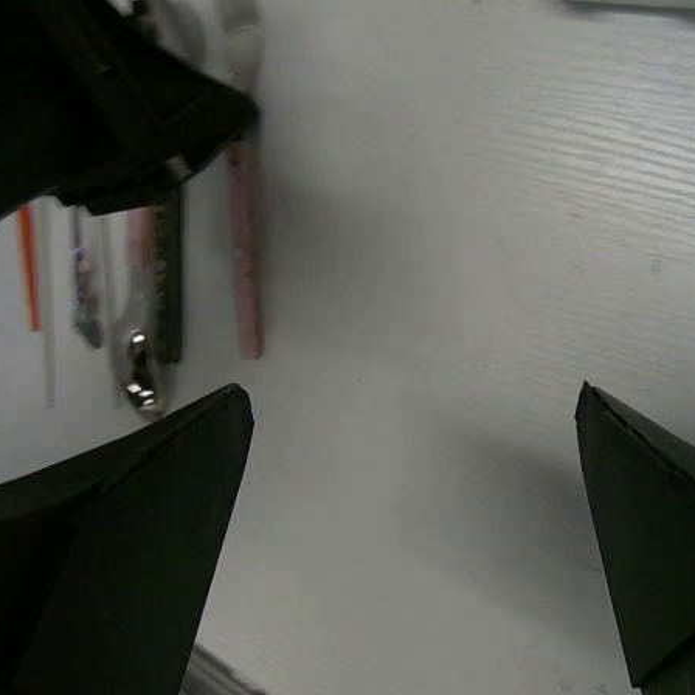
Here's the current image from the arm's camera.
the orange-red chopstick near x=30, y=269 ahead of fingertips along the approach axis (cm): 21.5
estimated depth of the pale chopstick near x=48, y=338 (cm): 41.7
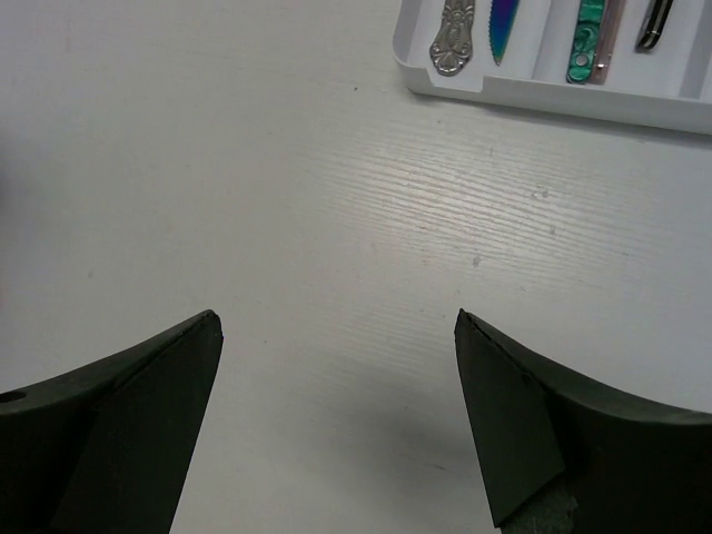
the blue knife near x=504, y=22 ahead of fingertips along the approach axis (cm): 20.1
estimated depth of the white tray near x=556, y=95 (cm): 23.4
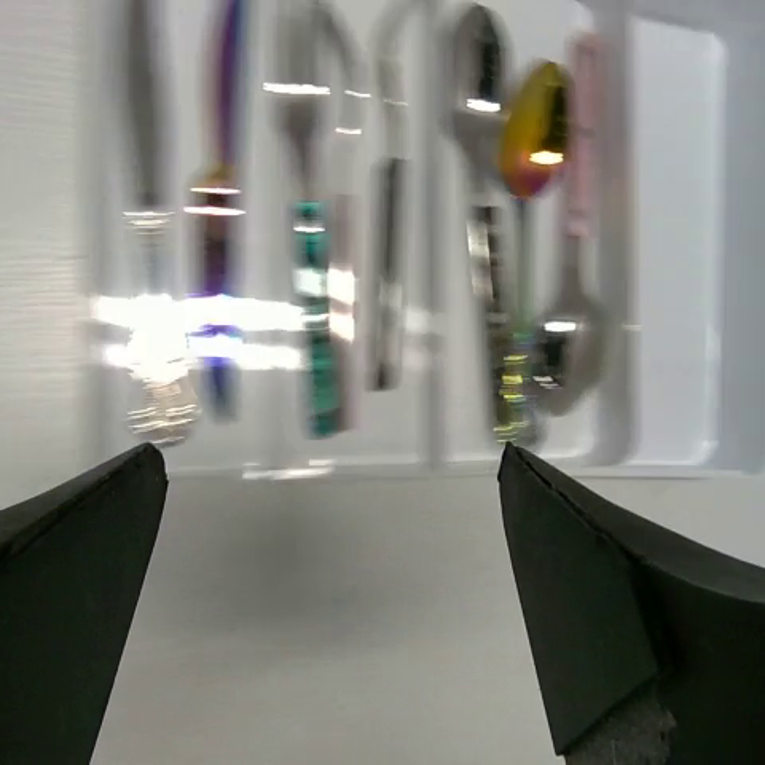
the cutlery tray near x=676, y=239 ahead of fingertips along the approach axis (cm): 22.0
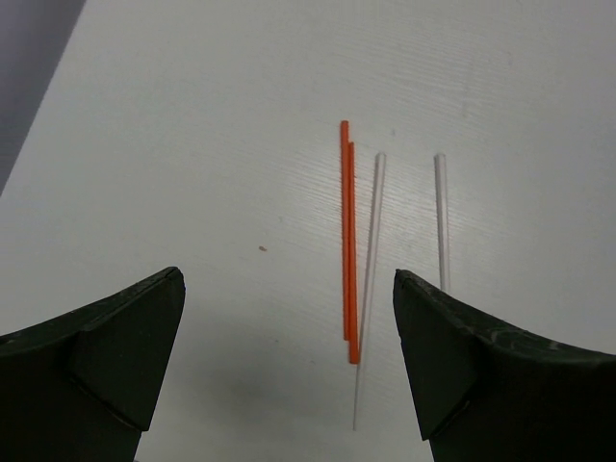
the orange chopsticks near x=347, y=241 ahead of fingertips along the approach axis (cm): 11.8
